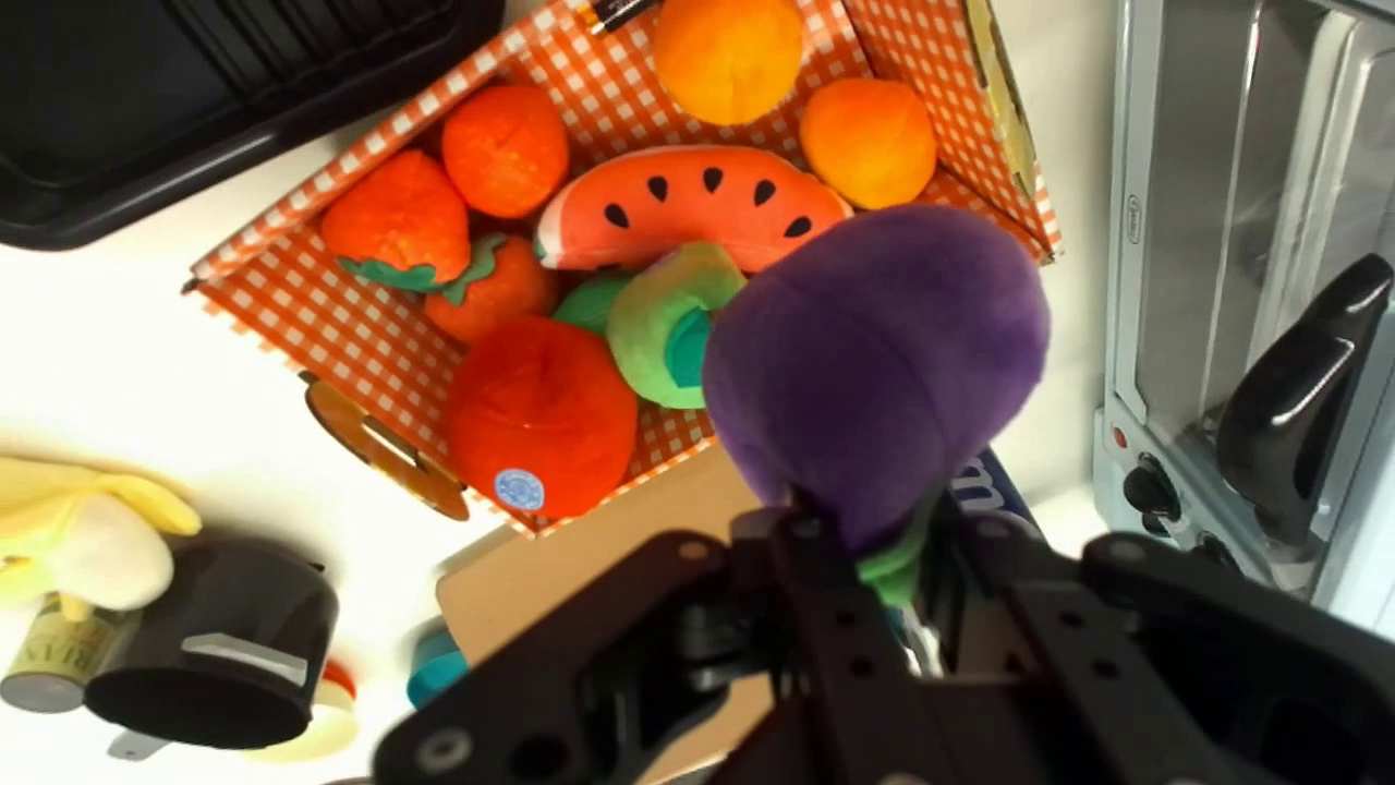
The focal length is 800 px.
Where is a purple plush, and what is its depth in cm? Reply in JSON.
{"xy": [874, 363], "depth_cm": 13.0}
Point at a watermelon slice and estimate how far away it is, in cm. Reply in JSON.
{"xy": [666, 197], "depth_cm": 32.2}
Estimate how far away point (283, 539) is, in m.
0.489
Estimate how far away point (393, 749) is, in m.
0.083
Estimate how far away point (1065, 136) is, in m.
0.387
